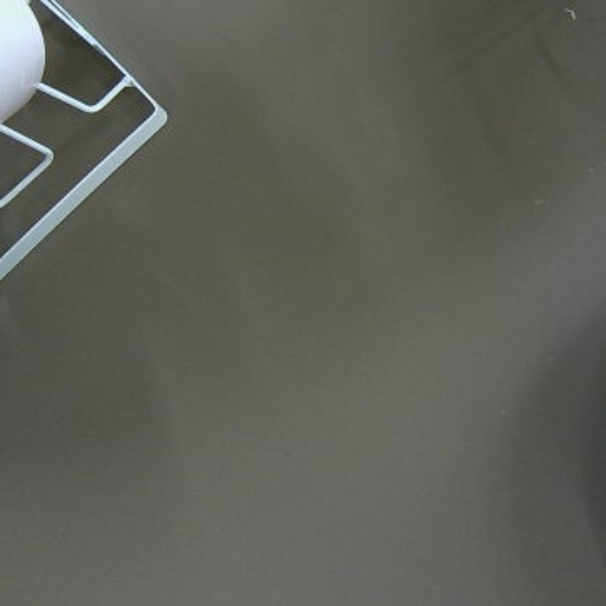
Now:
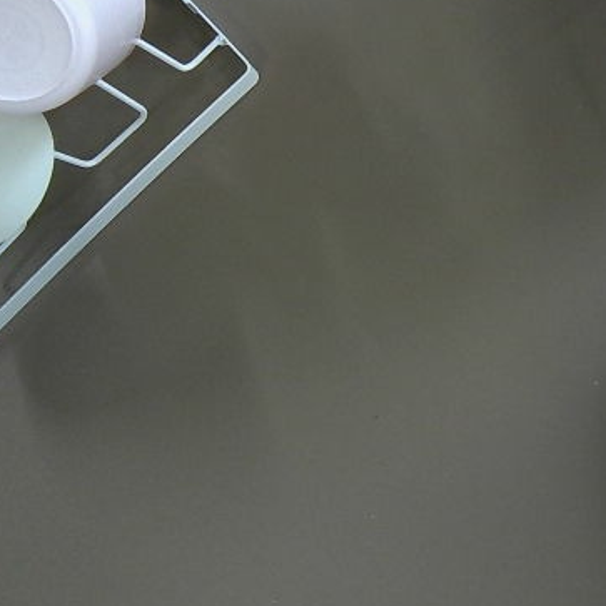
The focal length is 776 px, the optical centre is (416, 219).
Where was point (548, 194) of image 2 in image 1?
[454, 229]
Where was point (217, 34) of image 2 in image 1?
[124, 75]
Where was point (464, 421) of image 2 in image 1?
[376, 454]
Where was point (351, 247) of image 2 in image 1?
[262, 285]
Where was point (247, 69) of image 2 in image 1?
[155, 109]
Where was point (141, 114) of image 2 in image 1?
[46, 156]
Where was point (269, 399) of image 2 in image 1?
[181, 440]
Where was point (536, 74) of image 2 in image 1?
[441, 112]
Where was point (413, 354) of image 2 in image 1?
[324, 390]
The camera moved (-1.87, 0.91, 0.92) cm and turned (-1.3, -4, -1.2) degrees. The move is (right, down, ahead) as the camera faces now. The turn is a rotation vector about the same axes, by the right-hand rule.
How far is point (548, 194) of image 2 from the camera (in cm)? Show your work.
Same point in image 1: (454, 229)
Lens distortion: small
Corrected for the turn = (454, 229) rotated by (1.3, 4, 1.2) degrees = (509, 213)
Shift in x = 509 − 548 = -39 px
Pixels from centre = 509 − 416 = 93 px
Depth = (focal length × move right − pixels from centre × move ahead) / shift = (776 × (-1.87) − 93 × 0.92) / (-39) = (-1451.12 − 85.56) / (-39) = -1536.68 / (-39) = 39.4 cm
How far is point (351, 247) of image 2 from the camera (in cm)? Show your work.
Same point in image 1: (262, 285)
Lens distortion: small
Corrected for the turn = (262, 285) rotated by (1.3, 4, 1.2) degrees = (317, 264)
Shift in x = 317 − 351 = -34 px
Pixels from centre = 317 − 416 = -99 px
Depth = (focal length × move right − pixels from centre × move ahead) / shift = (776 × (-1.87) − (-99) × 0.92) / (-34) = (-1451.12 − (-91.08)) / (-34) = -1360.04 / (-34) = 40.0 cm
